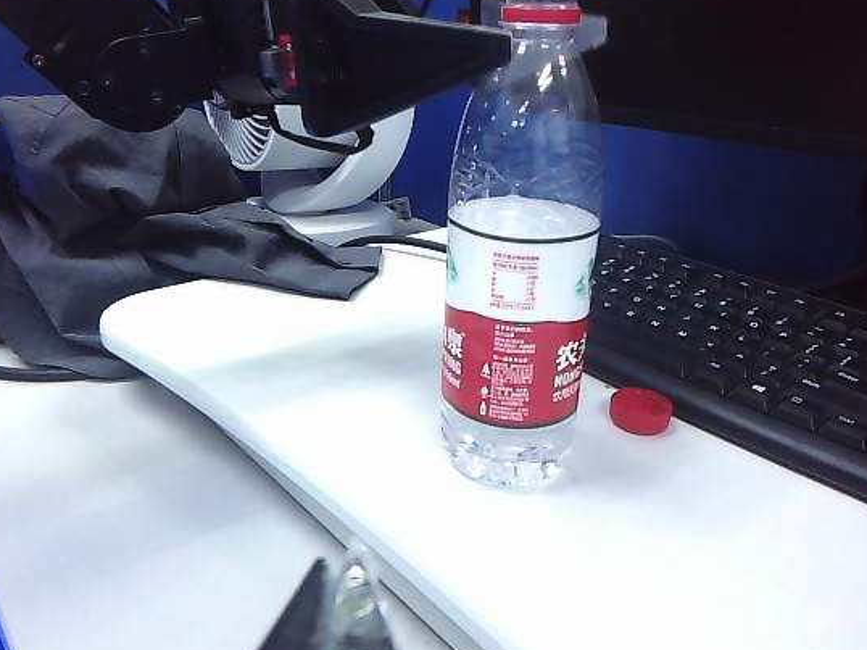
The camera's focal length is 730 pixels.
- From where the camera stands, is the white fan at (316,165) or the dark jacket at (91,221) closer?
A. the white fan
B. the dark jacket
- B
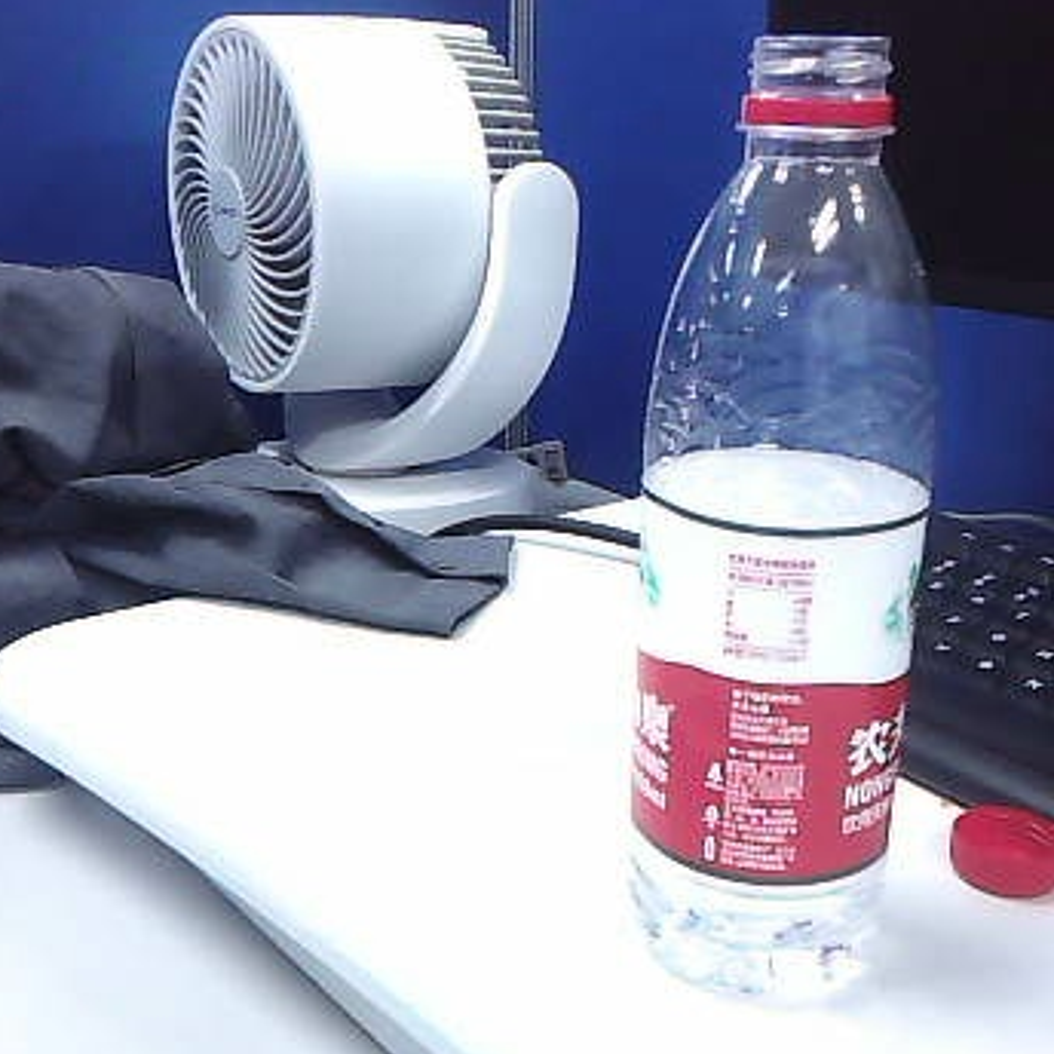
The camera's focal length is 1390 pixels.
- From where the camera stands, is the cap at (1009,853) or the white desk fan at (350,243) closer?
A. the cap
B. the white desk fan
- A
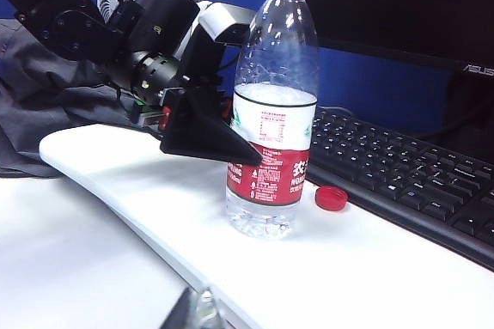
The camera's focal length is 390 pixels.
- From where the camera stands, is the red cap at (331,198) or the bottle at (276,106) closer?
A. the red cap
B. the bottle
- B
